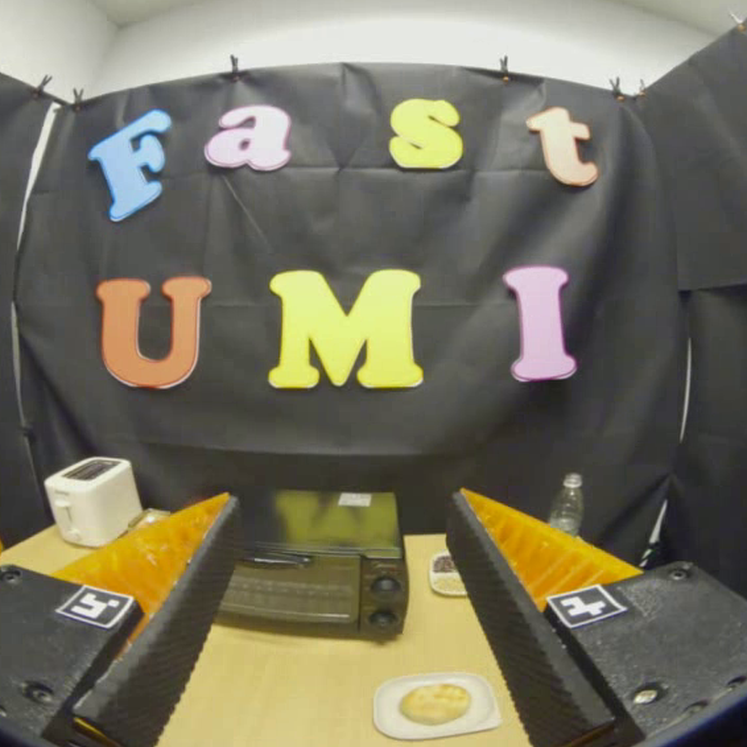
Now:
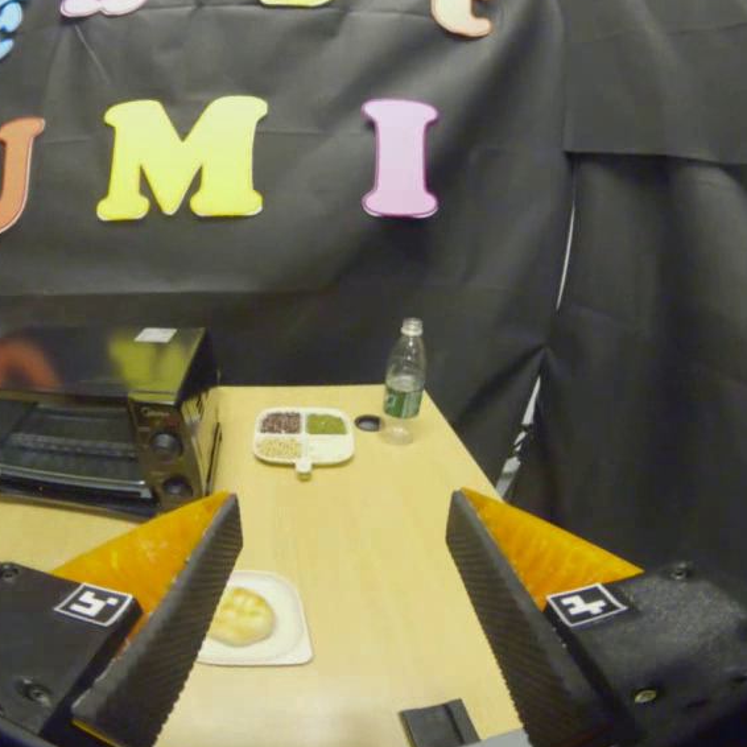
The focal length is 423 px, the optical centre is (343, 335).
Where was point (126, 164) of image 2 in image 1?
[295, 335]
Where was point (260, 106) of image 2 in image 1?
[414, 280]
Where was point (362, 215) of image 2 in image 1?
[511, 382]
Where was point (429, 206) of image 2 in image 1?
[569, 368]
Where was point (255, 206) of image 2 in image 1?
[416, 378]
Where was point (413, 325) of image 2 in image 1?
[574, 479]
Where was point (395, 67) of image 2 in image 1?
[525, 230]
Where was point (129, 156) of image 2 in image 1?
[298, 327]
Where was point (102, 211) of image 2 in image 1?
[274, 379]
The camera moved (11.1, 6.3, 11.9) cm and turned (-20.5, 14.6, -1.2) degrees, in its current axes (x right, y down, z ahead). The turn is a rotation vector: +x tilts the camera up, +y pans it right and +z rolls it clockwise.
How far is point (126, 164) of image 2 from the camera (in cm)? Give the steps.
In image 1: (295, 335)
Lens distortion: too large to triangulate
Depth by eye ≈ 73.1 cm
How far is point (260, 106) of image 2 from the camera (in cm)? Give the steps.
In image 1: (414, 280)
Lens distortion: too large to triangulate
Depth by eye ≈ 76.3 cm
